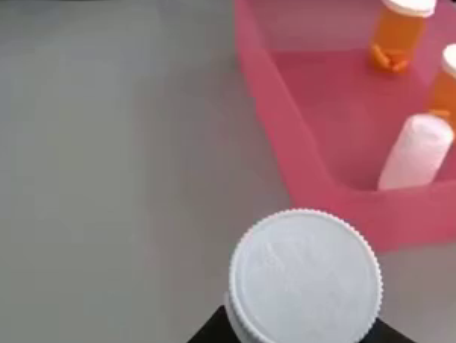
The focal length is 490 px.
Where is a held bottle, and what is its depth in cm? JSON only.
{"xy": [305, 286], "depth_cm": 7.9}
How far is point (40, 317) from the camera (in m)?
0.267
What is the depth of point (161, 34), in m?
0.456
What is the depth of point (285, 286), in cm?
7.8
